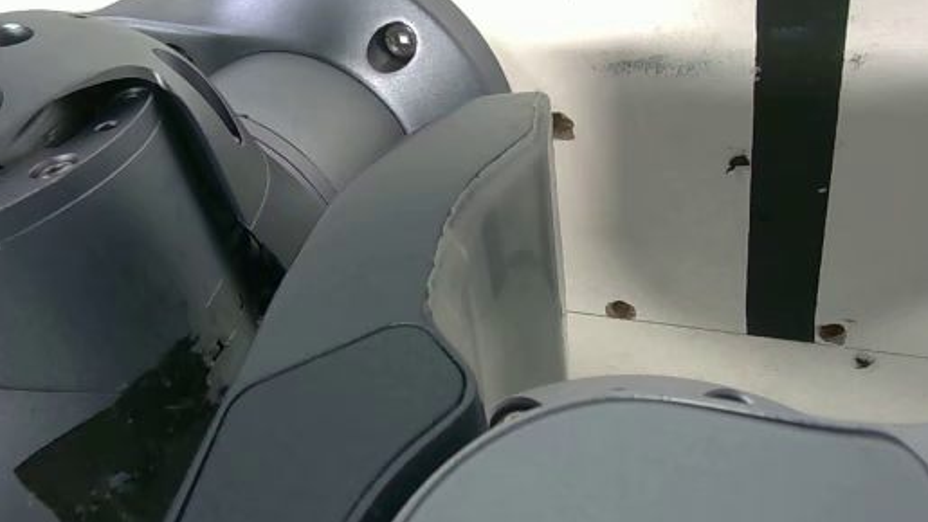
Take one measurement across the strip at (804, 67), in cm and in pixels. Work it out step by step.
Real span ≈ 1.9 cm
Edges: (757, 63), (841, 71)
Span in pixels = √((841 − 757)² + (71 − 63)²) = 84 px
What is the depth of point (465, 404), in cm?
6.7
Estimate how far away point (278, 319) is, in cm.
7.8
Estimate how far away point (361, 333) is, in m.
0.07
